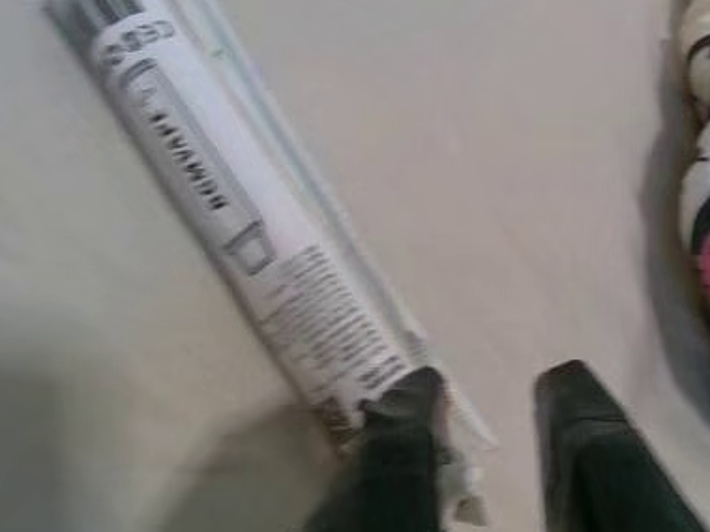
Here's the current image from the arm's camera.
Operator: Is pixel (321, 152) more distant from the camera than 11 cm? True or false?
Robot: True
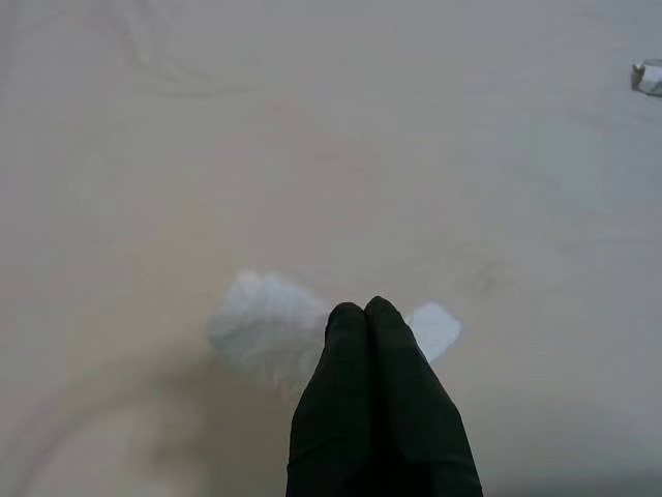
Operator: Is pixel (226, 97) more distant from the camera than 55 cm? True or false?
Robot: False
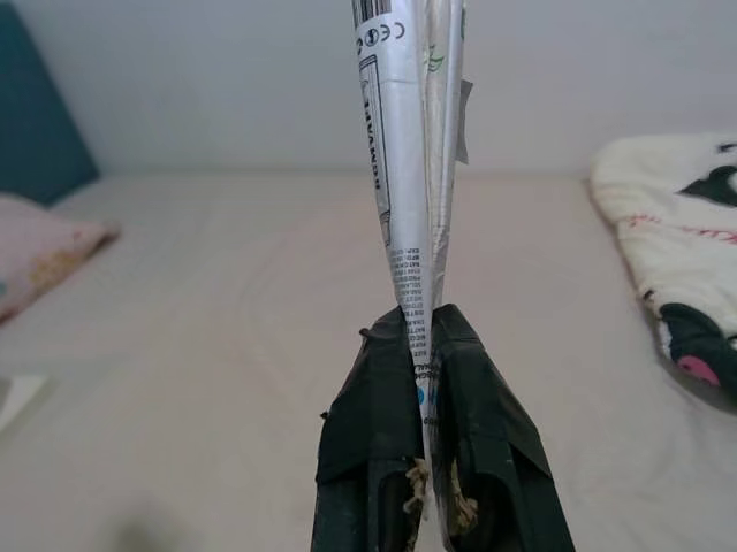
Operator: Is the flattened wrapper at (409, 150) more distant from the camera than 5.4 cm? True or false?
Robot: True
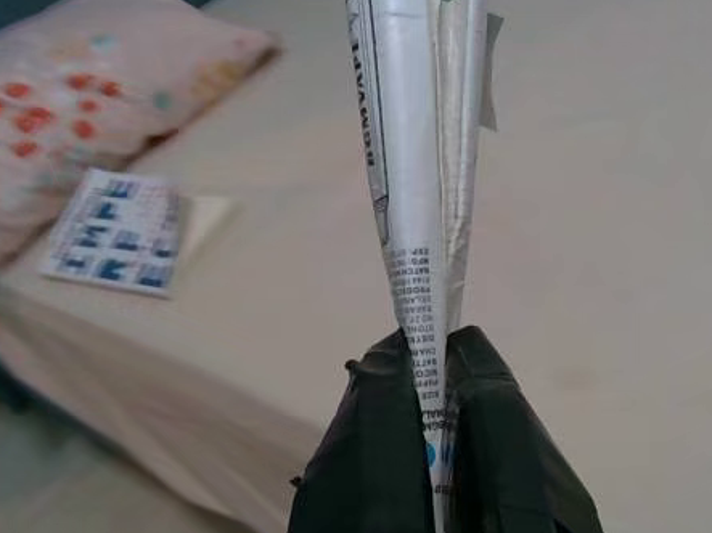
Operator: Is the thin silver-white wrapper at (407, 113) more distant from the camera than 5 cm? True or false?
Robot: True
